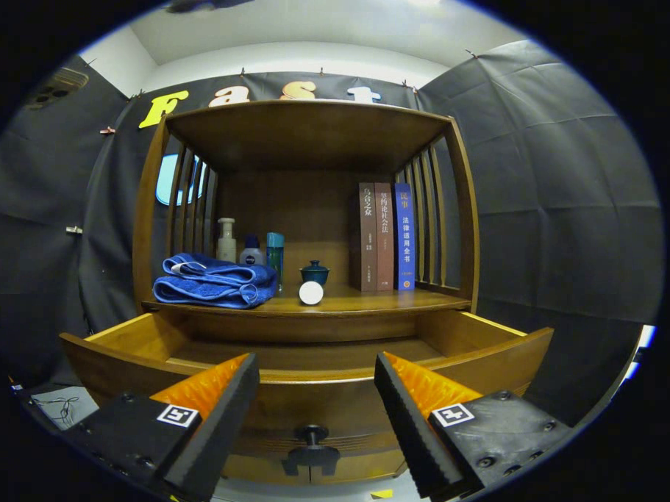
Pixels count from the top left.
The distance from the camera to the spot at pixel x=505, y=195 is 73.8 centimetres.
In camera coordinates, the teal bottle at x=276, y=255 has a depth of 51.7 centimetres.
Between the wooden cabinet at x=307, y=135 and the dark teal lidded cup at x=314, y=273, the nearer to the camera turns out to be the wooden cabinet.
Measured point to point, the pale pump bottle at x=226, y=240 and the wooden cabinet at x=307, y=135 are 32.4 centimetres apart.
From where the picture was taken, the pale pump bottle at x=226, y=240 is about 51.5 centimetres away.
